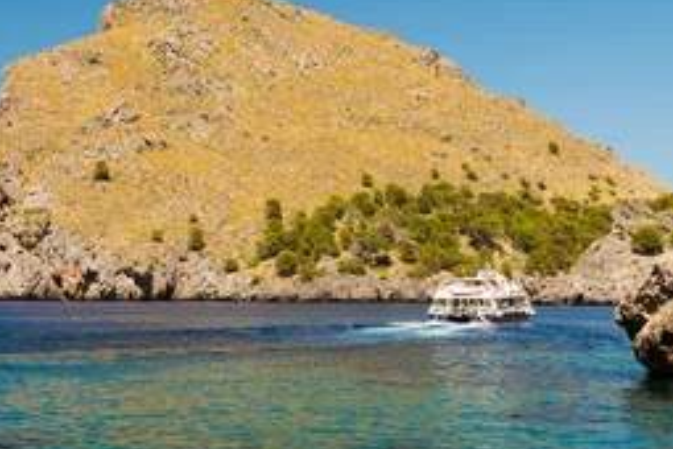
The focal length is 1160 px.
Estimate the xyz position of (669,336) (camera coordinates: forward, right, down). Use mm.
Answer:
(67569, 17799, 5966)

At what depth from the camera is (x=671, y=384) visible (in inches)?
2663

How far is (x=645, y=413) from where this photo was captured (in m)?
54.1

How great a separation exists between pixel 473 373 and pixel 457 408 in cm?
2052

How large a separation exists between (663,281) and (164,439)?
35.0m

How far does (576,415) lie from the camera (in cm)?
5321

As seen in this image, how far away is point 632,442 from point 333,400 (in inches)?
699

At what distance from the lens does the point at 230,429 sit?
47.2m

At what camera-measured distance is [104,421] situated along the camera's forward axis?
5000cm

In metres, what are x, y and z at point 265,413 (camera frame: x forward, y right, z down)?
(52.86, -3.28, 8.42)

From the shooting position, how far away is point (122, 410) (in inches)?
2122

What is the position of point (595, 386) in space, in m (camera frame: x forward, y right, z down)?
(67.40, 13.84, 8.75)

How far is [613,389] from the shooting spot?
6550cm

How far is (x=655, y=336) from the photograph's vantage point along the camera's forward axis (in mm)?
68423

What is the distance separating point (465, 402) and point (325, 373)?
1793 centimetres

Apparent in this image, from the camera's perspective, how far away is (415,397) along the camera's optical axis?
6083cm
